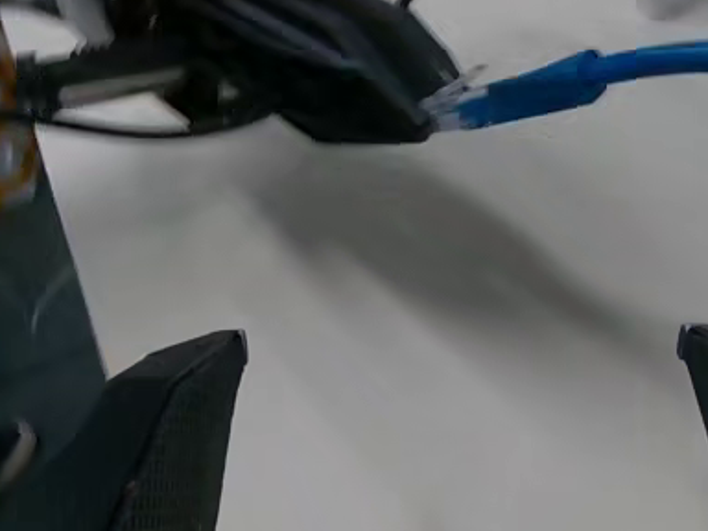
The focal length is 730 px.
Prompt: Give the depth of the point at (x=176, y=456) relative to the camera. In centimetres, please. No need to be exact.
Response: ~7 centimetres.

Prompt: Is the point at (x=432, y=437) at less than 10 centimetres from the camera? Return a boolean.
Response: False

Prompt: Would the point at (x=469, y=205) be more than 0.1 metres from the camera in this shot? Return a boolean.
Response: True

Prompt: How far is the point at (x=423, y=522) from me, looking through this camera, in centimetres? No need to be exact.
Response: ~17 centimetres.

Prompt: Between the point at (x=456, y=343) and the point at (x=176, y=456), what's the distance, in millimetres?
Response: ~138 millimetres.

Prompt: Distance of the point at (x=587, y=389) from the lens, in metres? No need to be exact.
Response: ~0.18 metres.

